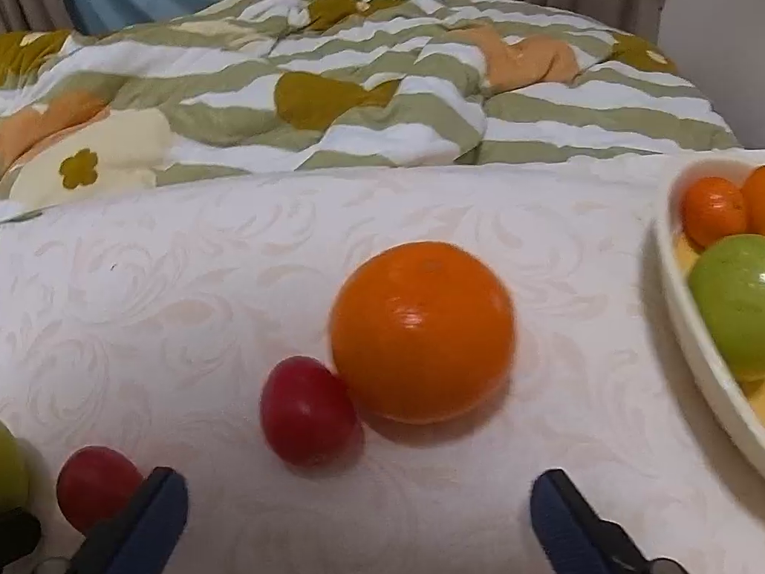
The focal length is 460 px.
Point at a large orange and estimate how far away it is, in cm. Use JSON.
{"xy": [422, 340], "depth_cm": 12.2}
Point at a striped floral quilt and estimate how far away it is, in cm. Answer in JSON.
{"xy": [281, 90], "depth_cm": 53.7}
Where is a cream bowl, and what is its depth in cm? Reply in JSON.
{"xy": [720, 379], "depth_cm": 11.0}
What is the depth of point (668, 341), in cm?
15.6
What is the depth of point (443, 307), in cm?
12.3
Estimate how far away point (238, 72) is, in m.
0.597
